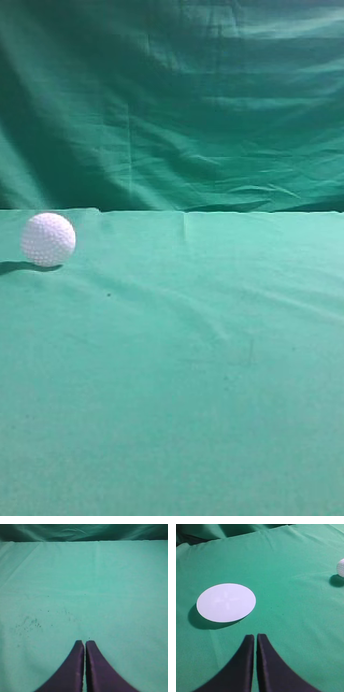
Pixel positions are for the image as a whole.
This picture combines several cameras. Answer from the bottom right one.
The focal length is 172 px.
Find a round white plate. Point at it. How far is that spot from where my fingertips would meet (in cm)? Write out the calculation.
Where the fingertips would meet: at (256, 647), depth ≈ 12.0 cm
Round white plate: at (226, 602), depth ≈ 35.0 cm
Ahead = object depth − fingertip depth = 35.0 − 12.0 = 23.0 cm
Right of the fingertips ≈ -5.6 cm
Down from the fingertips ≈ -3.0 cm
Straight-line distance = √(ahead² + right² + down²) = √(23.0² + (-5.6)² + (-3.0)²) = 23.9 cm
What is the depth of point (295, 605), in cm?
32.4
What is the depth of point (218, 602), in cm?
35.3
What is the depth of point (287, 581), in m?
0.387
